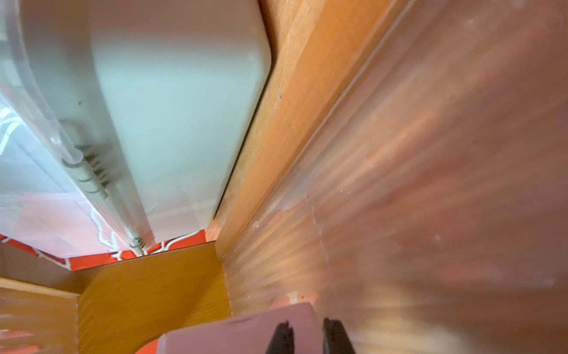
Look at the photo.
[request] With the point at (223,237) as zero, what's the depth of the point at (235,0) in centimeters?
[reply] about -17.6 cm
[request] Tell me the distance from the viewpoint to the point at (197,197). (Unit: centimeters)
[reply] about 31.3 cm
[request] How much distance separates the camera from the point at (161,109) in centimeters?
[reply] about 15.8 cm
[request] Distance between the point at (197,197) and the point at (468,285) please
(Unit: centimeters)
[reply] about 27.8 cm
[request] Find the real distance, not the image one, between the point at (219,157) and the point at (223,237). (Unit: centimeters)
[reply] about 11.6 cm
